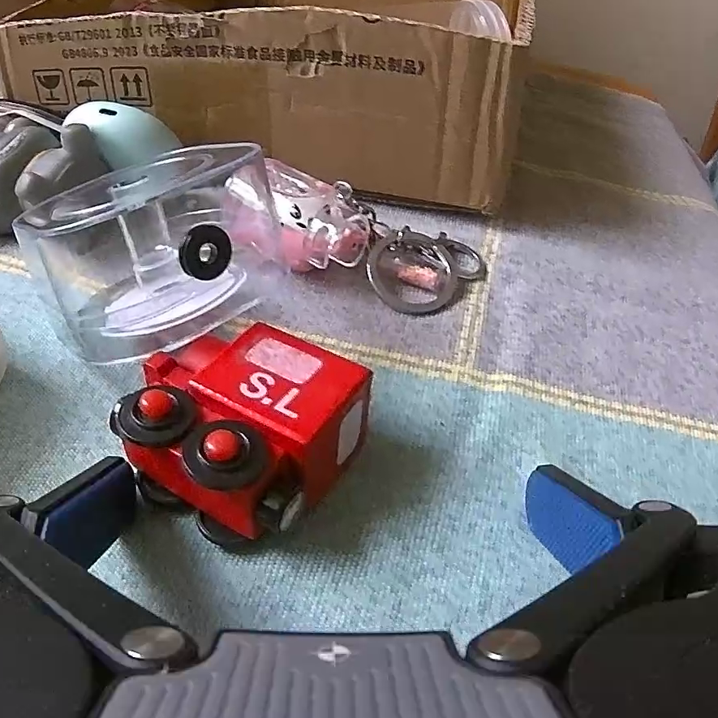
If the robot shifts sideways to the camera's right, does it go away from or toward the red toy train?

away from

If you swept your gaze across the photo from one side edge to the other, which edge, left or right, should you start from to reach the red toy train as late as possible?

right

